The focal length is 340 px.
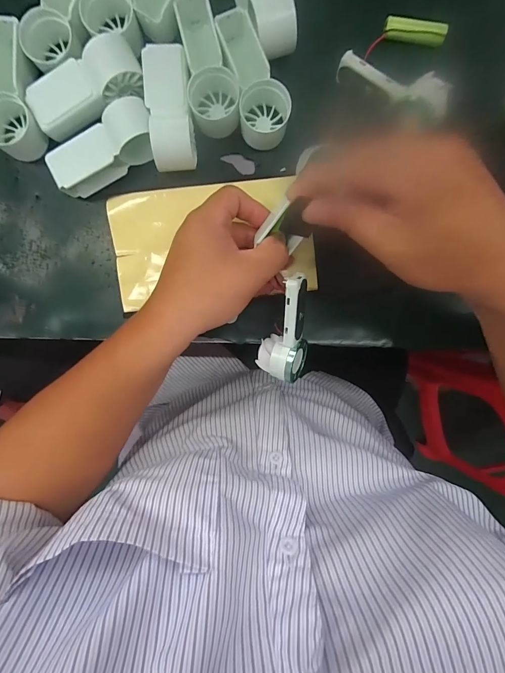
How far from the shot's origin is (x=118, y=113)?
26.2 cm

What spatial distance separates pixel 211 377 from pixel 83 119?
29.3 centimetres

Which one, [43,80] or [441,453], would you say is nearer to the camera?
[43,80]

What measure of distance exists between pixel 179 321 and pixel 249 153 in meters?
0.169

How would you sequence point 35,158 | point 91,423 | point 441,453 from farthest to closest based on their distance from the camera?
point 441,453 > point 35,158 > point 91,423

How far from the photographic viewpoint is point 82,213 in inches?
11.62

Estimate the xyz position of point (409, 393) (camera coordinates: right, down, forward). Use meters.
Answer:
(0.484, 0.176, 1.038)

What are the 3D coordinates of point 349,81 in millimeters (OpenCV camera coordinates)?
(80, -211, 280)

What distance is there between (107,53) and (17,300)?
0.214 metres

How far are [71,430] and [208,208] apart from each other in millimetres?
190

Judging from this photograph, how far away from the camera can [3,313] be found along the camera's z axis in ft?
1.004

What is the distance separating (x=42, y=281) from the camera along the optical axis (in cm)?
30.0

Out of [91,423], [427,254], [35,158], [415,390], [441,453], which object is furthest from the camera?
[415,390]

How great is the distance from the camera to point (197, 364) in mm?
442

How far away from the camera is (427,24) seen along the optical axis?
0.901 feet

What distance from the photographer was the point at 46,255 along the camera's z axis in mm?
300

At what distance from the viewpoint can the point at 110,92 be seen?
264mm

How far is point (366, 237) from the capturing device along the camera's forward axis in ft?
0.661

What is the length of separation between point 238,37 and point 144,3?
76 mm

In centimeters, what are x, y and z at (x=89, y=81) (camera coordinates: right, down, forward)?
(-12.5, -19.6, 26.0)

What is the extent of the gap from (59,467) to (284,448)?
17.4cm

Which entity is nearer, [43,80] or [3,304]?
[43,80]

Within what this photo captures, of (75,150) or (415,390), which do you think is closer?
(75,150)
